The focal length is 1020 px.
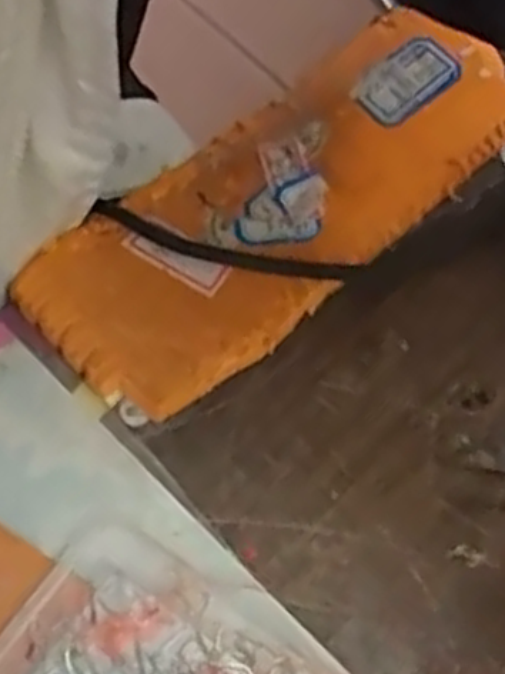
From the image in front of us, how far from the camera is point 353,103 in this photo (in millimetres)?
356

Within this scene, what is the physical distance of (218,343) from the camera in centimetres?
31.3

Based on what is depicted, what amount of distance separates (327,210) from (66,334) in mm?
94

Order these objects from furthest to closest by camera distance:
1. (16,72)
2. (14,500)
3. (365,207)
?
(365,207), (14,500), (16,72)

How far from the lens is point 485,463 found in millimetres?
310

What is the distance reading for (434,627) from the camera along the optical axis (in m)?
0.290

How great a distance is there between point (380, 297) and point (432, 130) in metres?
0.062

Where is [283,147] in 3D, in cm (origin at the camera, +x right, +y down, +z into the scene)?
(1.0, -6.4, 34.7)

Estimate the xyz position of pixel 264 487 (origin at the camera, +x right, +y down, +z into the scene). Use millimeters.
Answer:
(4, 46, 307)

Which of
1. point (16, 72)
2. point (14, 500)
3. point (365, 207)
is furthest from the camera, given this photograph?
point (365, 207)

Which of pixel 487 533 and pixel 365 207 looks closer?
pixel 487 533

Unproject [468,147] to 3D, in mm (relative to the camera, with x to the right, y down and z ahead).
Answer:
(73, -64, 348)

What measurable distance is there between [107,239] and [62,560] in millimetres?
103

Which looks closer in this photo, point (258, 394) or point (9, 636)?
point (9, 636)

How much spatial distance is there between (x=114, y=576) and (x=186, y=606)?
0.022 meters

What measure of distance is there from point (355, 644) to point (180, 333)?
10.7cm

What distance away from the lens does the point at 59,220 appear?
1.023ft

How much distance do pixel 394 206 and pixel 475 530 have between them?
0.108 m

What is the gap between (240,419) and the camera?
1.038ft

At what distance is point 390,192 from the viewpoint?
0.338 m

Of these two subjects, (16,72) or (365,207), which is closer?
(16,72)

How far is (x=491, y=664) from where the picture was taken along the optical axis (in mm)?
286

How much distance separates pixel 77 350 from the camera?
313 mm
